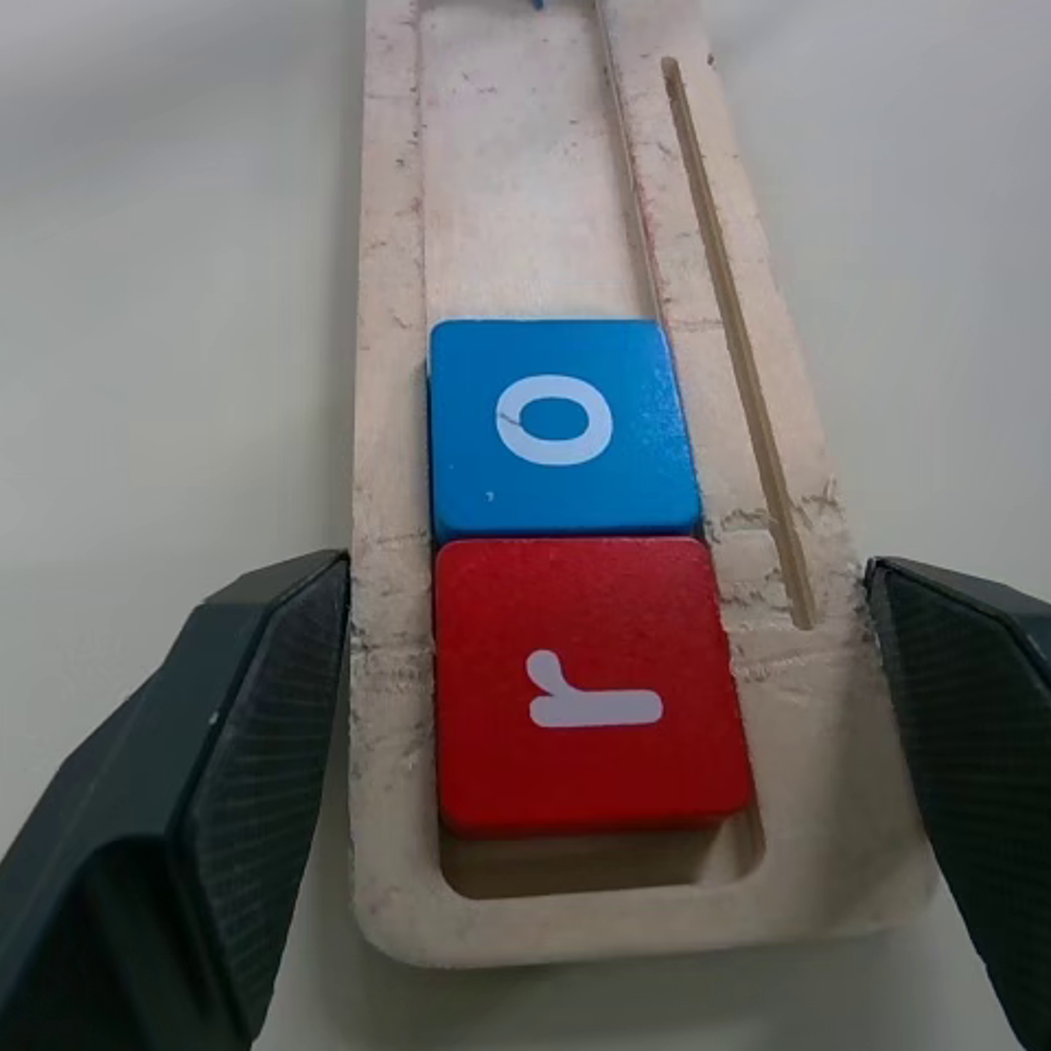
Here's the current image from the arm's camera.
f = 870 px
> Jaw opening for the blue block at pixel (557, 414)?
(A) 0.029 metres
(B) 0.015 metres
(C) 0.057 metres
(D) 0.112 metres
A
> Quick check: the red block at pixel (585, 684) wider than 0.018 metres?
(A) No
(B) Yes
B
> Compute the depth of the blue block at pixel (557, 414) in camera coordinates.
(A) 0.038 metres
(B) 0.101 metres
(C) 0.062 metres
B
> How far does the camera sit from the red block at pixel (585, 684)?
(A) 0.045 metres
(B) 0.087 metres
B
